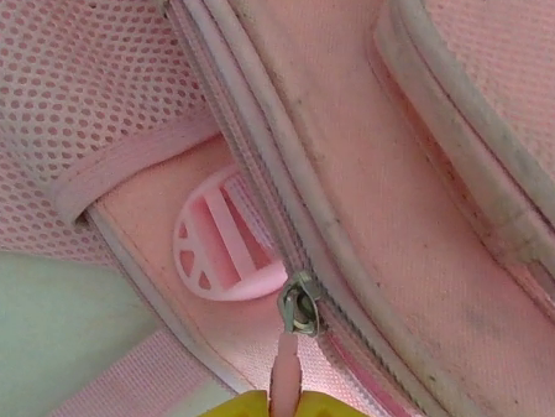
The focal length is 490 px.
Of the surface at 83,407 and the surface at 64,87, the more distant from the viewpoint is the surface at 83,407.
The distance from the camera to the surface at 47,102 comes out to 5.2 inches.
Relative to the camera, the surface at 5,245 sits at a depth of 6.0 inches.
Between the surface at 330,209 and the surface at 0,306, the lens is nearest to the surface at 330,209.
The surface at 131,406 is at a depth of 6.5 inches.
